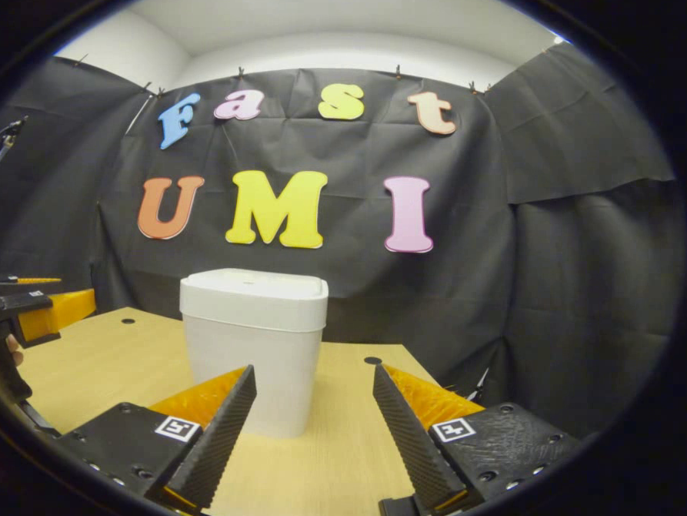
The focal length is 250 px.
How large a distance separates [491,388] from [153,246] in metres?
1.552

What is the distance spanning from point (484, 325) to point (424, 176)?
2.172ft

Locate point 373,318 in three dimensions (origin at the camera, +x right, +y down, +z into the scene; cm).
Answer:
(10.6, 23.6, 82.7)

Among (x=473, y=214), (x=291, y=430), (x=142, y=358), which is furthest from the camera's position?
(x=473, y=214)

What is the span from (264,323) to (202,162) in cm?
91.6

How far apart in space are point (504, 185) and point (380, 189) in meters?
0.518

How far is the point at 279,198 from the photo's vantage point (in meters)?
0.835

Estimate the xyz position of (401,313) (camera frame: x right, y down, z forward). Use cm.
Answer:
(20.3, 21.5, 82.4)

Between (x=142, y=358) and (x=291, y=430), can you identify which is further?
(x=142, y=358)

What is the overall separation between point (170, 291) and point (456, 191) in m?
1.180

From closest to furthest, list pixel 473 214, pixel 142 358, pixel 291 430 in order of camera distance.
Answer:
pixel 291 430 < pixel 142 358 < pixel 473 214

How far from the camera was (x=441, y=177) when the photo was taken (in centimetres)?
80.3

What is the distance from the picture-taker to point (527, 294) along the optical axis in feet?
2.250

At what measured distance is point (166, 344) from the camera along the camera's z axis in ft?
1.796

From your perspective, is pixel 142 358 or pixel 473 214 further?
pixel 473 214

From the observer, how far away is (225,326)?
0.881 ft

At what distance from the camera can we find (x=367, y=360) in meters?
0.686

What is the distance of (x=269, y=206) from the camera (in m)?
0.833

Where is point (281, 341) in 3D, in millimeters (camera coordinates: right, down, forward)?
(-73, 114, 276)

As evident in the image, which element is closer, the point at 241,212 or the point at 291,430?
the point at 291,430

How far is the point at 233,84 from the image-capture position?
85.3 cm

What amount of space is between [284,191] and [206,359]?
711mm

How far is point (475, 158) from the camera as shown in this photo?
801 millimetres
